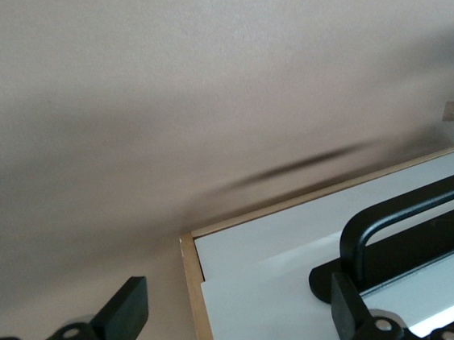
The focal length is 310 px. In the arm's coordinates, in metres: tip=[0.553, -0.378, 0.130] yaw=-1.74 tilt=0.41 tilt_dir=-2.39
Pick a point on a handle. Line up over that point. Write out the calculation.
Handle: at (385, 213)
Going straight down, the gripper lands at: (199, 186)
Gap right in the picture: about 0.080 m
Gap up in the picture: about 0.029 m (measured parallel to the ground, though from here the point appears below the landing spot)
Picture right, in the arm's axes = (cos(yaw), sin(yaw)) = (cos(-1.74), sin(-1.74)) = (-0.168, -0.986)
Picture up, in the arm's axes = (-sin(yaw), cos(yaw)) = (0.986, -0.168)
Move = gap right * picture right + gap up * picture up = 0.080 * (-0.168, -0.986) + 0.029 * (0.986, -0.168) = (0.015, -0.084) m
Target = tip + move = (0.553, -0.378) + (0.015, -0.084) = (0.568, -0.462) m
Distance to move = sqrt(0.015^2 + (-0.084)^2) = 0.085 m
Lined up to begin with (within 0.02 m)? 0.085 >= 0.02, so no
